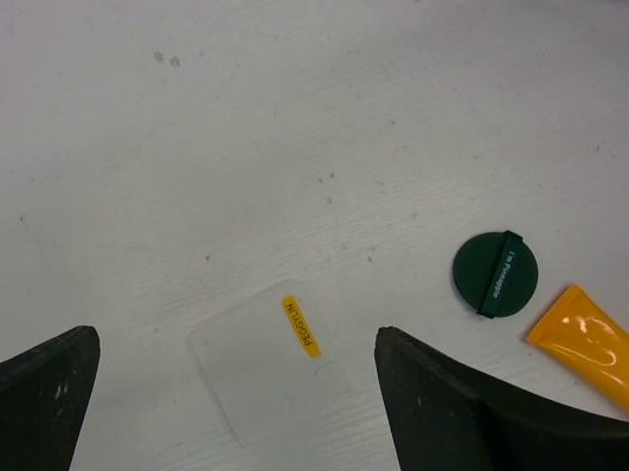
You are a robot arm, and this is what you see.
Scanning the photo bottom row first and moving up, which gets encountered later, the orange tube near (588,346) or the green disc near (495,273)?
the green disc

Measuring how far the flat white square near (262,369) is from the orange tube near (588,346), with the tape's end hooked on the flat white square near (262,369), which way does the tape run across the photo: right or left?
right

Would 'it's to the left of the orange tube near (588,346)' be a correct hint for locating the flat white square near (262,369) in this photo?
yes

